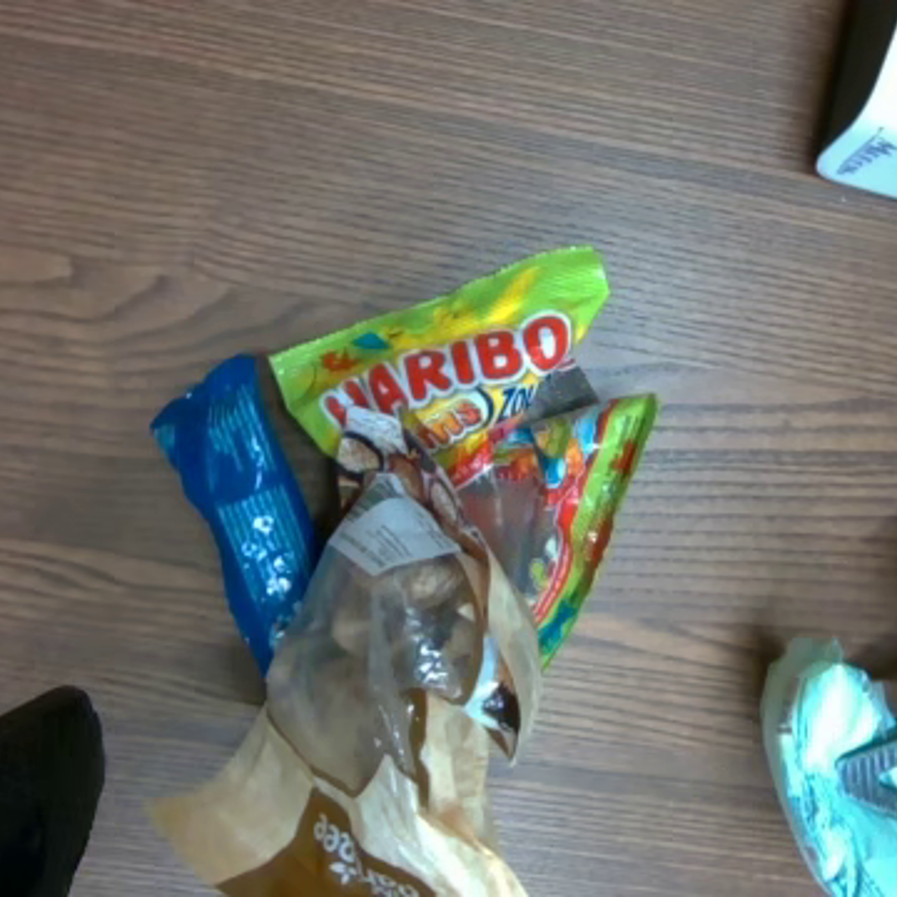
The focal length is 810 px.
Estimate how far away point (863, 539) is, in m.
0.386
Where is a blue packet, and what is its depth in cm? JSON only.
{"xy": [210, 424], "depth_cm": 30.4}
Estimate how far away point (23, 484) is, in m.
0.344
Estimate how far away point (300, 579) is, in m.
0.322
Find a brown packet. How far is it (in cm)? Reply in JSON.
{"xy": [345, 808], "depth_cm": 27.4}
